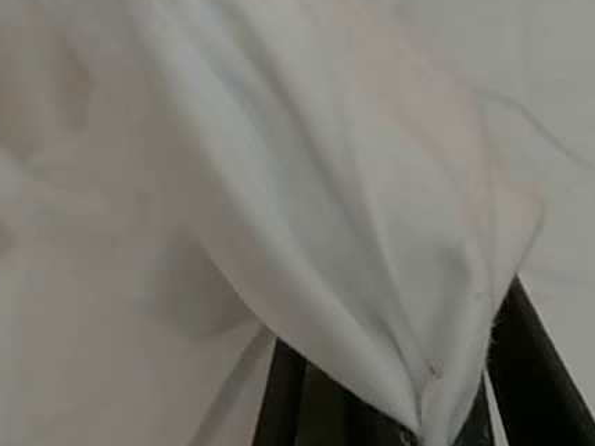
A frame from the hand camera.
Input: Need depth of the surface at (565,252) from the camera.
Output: Approximately 0.555 metres.
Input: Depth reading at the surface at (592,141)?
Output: Approximately 0.623 metres.
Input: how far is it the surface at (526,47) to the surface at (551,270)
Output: Approximately 0.226 metres.
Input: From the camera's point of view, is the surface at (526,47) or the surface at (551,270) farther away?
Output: The surface at (526,47).
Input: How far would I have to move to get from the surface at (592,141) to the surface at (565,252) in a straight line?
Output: Approximately 0.109 metres.
